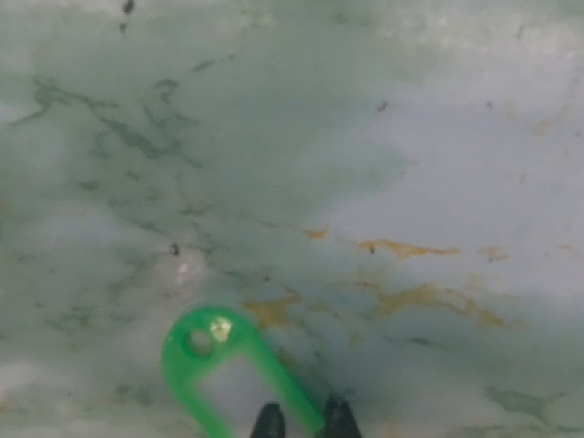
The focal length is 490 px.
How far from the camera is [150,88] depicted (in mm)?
86

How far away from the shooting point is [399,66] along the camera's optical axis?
83 mm

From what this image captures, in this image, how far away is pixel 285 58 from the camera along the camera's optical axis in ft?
0.274

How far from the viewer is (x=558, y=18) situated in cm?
7.9

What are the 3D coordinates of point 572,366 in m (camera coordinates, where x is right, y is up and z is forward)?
(0.057, -0.027, 0.104)

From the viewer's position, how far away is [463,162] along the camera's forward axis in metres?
0.089

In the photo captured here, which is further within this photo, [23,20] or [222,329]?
[222,329]

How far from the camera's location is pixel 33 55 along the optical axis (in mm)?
85

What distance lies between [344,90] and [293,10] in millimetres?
16

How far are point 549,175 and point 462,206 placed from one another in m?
0.016

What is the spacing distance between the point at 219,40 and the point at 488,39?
46 millimetres

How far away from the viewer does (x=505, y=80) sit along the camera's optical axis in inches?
3.28

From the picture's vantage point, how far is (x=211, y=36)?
83 mm

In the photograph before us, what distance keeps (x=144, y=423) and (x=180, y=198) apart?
0.166 ft

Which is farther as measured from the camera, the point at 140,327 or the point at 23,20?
the point at 140,327

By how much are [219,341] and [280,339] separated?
13 mm

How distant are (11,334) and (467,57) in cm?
10.4

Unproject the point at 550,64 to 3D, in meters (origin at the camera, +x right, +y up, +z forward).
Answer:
(0.045, 0.025, 0.082)

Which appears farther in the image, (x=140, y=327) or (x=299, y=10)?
(x=140, y=327)

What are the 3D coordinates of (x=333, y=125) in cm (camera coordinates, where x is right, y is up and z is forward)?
(0.8, 1.6, 8.8)

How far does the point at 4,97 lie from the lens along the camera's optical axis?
0.288ft
